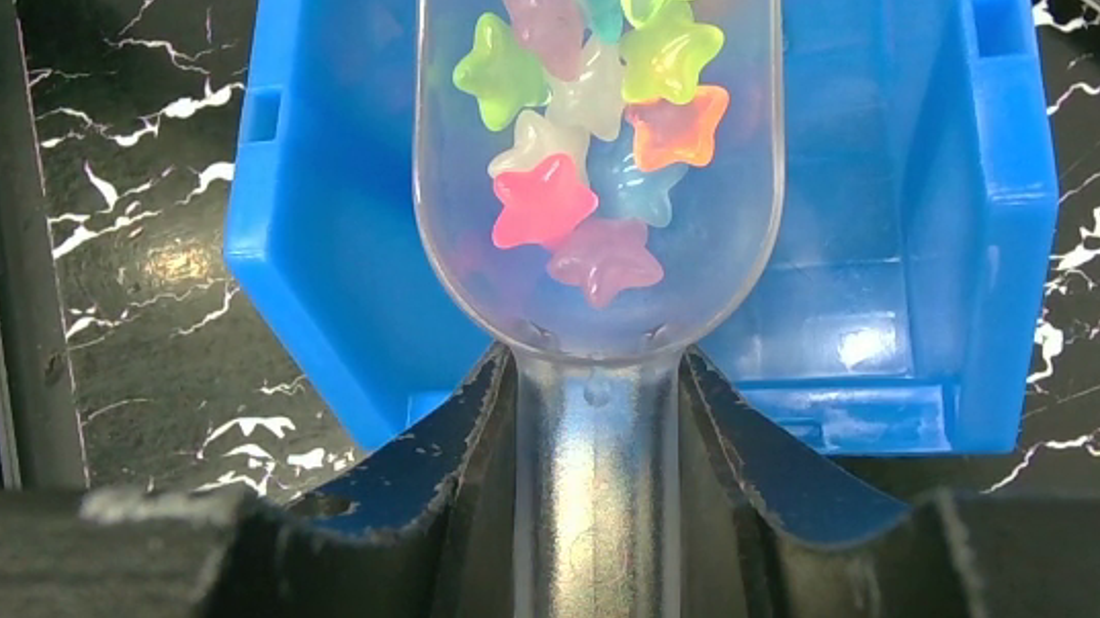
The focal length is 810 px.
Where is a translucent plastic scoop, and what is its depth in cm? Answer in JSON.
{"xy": [597, 142], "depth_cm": 13.1}
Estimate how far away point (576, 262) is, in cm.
12.8
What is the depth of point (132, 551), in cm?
3.3
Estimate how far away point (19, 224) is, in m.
0.332
